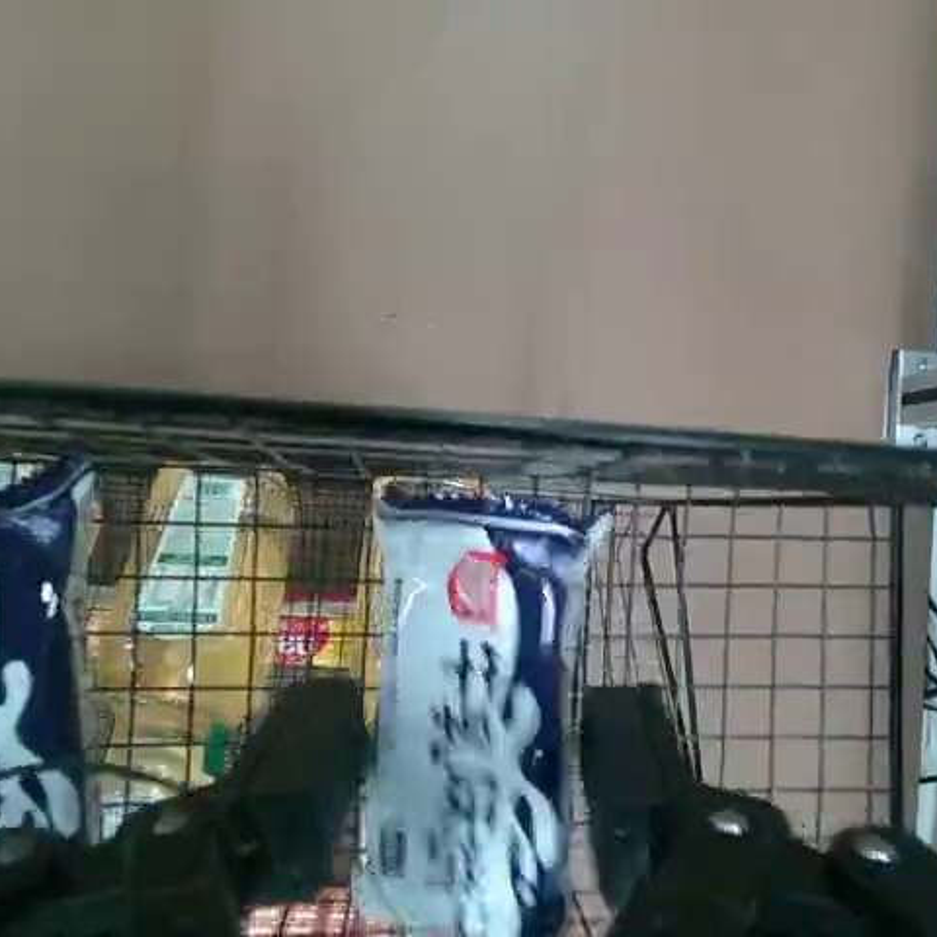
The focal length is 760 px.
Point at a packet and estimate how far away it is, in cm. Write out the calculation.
Position in the image: (467, 791)
Edges: (380, 704), (562, 722)
Size in the image = √((562 - 380)² + (722 - 704)²) = 183 px
True size ≈ 3.0 cm
Distance = focal length · true size / size in the image = 760 · 3.0 / 183 = 12.5 cm
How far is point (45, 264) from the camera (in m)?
0.488
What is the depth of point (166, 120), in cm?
50.4
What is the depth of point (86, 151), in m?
0.495
